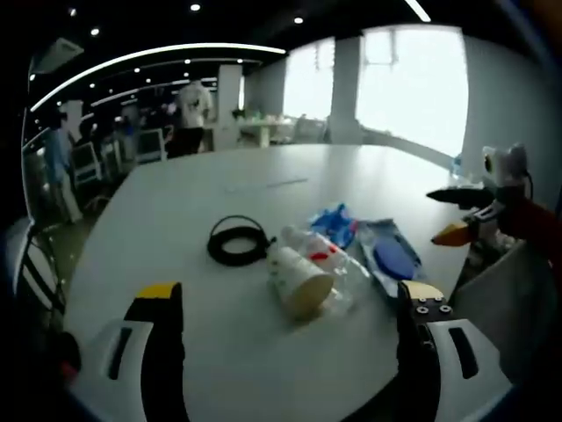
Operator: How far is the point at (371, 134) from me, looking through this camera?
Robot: Roughly 2.44 m.
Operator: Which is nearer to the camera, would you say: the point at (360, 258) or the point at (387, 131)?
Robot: The point at (360, 258).
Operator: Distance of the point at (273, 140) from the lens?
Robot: Roughly 2.99 m.
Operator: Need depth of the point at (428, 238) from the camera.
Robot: Roughly 0.38 m.
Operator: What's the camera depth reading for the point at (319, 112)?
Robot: Roughly 3.39 m.
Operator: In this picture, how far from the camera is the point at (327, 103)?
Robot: Roughly 3.13 m.
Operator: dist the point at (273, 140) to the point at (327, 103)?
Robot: Roughly 1.33 m.
